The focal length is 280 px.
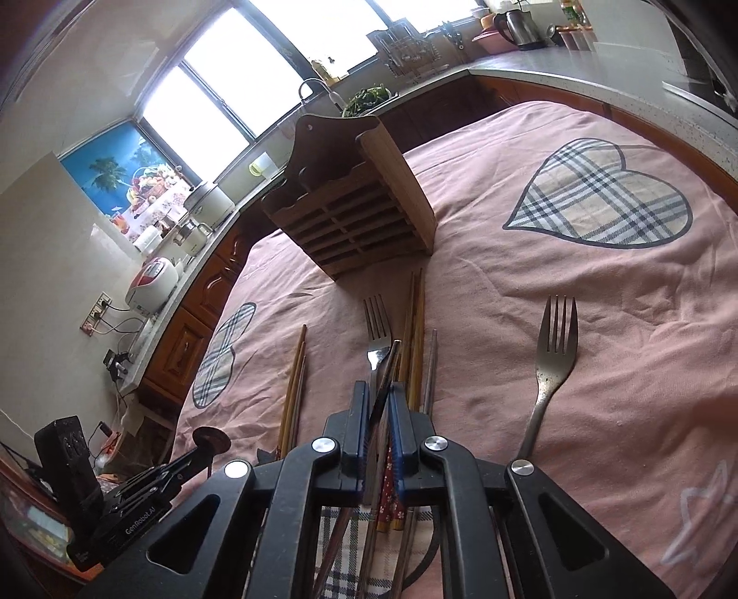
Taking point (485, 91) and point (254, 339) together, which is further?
point (485, 91)

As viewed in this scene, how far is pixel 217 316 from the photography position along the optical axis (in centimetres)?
116.5

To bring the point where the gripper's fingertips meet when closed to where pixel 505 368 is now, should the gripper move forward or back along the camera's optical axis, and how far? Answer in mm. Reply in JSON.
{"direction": "forward", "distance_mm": 39}

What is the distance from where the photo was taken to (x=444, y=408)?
0.18 m

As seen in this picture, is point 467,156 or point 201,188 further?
point 201,188

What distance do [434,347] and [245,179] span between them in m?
2.19

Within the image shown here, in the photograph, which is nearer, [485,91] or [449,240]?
[449,240]

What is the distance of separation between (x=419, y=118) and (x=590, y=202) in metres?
1.16

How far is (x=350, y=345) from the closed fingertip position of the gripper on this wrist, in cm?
14.0

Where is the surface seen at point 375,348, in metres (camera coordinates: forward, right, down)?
(0.246, 0.000, 0.028)

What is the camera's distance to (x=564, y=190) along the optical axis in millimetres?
218

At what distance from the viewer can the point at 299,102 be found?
1548 mm

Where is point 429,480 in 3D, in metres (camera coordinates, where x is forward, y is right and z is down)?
(0.066, 0.015, 0.044)

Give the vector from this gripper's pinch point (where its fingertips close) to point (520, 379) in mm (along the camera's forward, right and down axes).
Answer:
(28, 89, 3)

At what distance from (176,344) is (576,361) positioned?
1.22 meters

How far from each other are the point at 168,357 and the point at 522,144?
1237 millimetres

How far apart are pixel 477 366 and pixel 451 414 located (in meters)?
0.04

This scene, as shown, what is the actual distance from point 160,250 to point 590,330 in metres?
2.02

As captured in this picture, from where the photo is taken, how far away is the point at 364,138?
206 mm

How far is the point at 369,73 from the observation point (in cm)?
123.5

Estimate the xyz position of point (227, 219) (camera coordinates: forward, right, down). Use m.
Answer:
(1.479, -0.889, -0.583)

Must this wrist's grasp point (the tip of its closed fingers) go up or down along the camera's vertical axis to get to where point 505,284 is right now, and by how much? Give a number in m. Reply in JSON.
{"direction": "up", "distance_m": 0.061}

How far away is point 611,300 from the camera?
141mm

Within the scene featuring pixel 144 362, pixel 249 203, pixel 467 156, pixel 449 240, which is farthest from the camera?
pixel 249 203

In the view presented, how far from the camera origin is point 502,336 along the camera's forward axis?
0.597ft

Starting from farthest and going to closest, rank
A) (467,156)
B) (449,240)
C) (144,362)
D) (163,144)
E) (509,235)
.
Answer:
(163,144)
(144,362)
(467,156)
(449,240)
(509,235)

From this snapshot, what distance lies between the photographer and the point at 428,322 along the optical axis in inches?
9.02
